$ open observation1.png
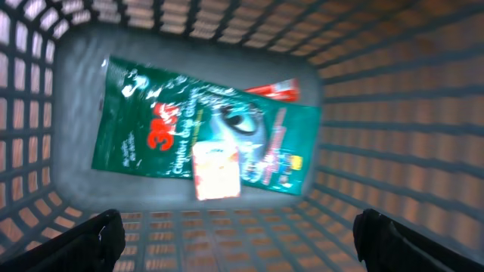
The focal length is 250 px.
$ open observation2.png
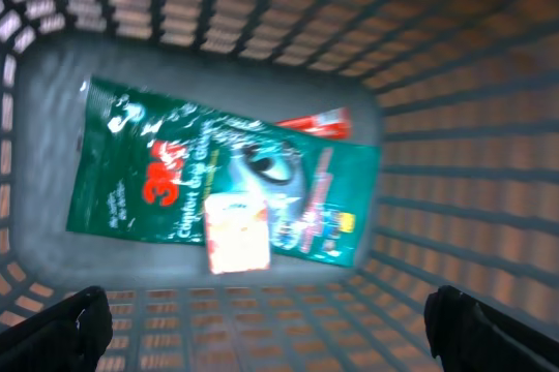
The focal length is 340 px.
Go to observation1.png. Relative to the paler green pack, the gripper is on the right.
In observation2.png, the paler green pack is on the left.
